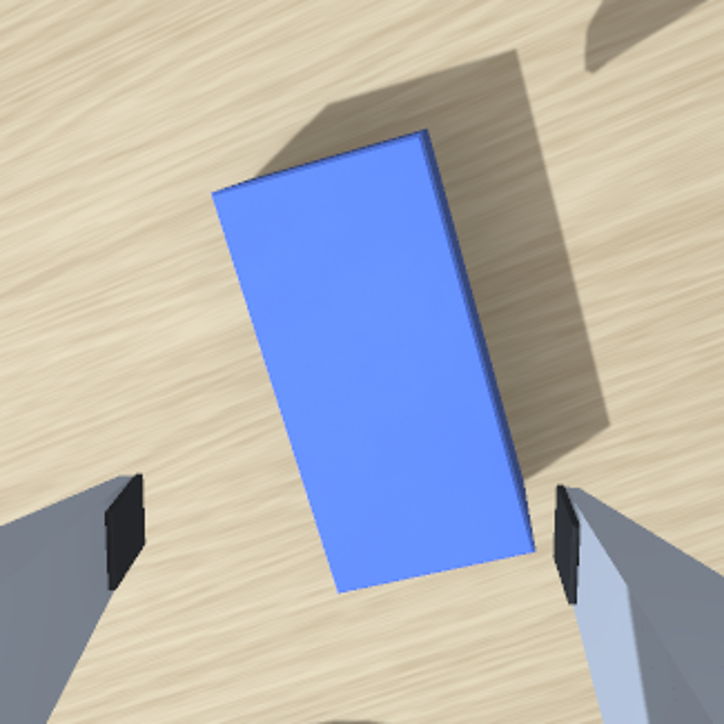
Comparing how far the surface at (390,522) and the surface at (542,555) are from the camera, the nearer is the surface at (390,522).
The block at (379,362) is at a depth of 9.7 inches.
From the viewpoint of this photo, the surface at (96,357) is 12.2 inches away.
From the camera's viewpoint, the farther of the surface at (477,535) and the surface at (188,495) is the surface at (188,495).
